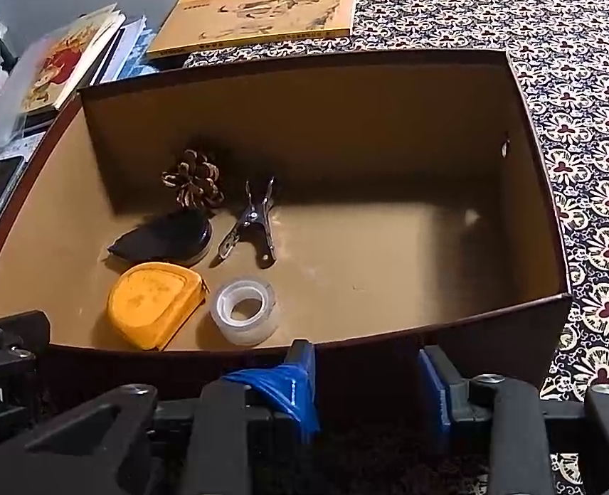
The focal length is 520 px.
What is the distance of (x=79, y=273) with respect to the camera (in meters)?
0.382

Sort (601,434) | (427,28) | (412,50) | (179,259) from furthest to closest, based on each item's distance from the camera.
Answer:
(427,28)
(179,259)
(412,50)
(601,434)

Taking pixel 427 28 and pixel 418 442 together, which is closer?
pixel 418 442

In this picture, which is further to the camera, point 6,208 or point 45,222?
point 45,222

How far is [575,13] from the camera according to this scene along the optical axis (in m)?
0.533

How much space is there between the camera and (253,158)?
410 mm

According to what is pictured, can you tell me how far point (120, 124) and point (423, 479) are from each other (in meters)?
0.329

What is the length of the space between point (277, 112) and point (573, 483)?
30.7 cm

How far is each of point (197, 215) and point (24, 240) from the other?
0.433 ft

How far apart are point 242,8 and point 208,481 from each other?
65.4cm

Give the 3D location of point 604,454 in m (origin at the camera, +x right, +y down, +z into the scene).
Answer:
(0.044, 0.032, 0.066)

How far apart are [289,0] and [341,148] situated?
0.327 metres

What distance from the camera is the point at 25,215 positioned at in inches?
12.54

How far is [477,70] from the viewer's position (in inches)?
12.87

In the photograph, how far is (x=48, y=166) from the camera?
344 mm

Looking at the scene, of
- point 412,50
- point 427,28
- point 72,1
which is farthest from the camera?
point 72,1

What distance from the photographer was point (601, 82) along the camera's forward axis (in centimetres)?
44.5

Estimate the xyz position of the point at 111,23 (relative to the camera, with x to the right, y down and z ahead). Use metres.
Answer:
(-0.277, -0.304, 0.660)

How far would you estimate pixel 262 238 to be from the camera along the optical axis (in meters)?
0.391

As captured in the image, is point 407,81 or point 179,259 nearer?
point 407,81

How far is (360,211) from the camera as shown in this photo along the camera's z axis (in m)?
0.391

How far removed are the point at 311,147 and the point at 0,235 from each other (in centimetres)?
23.2

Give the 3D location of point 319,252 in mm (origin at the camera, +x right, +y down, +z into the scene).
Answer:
(10, 4, 374)
